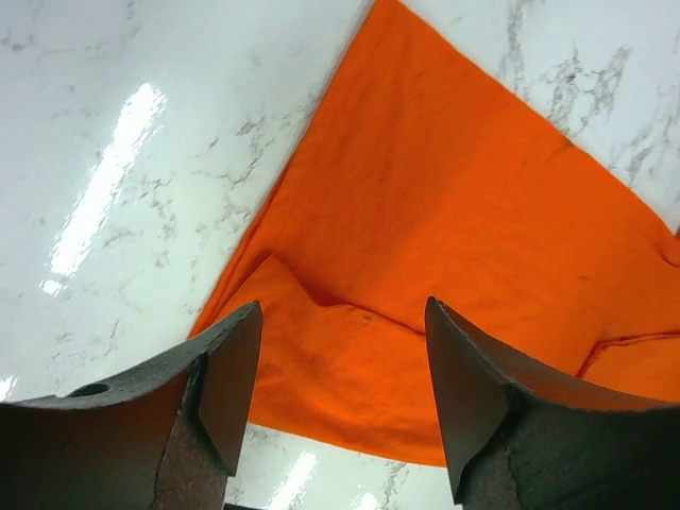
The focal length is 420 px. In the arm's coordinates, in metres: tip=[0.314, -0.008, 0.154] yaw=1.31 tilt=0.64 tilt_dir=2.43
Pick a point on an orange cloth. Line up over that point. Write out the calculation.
Orange cloth: at (426, 185)
Spot straight below the gripper: (278, 222)
Gap right in the picture ≈ 0.109 m
Gap up in the picture ≈ 0.019 m
Picture right, in the arm's axes = (cos(yaw), sin(yaw)) = (cos(1.31), sin(1.31)) = (0.258, 0.966)
Picture up, in the arm's axes = (-sin(yaw), cos(yaw)) = (-0.966, 0.258)
Move = gap right * picture right + gap up * picture up = 0.109 * (0.258, 0.966) + 0.019 * (-0.966, 0.258) = (0.010, 0.110) m
New position = tip + move = (0.314, -0.008) + (0.010, 0.110) = (0.324, 0.102) m
Length of the move = sqrt(0.010^2 + 0.110^2) = 0.110 m
Already lined up (within 0.02 m)? 0.110 >= 0.02, so no
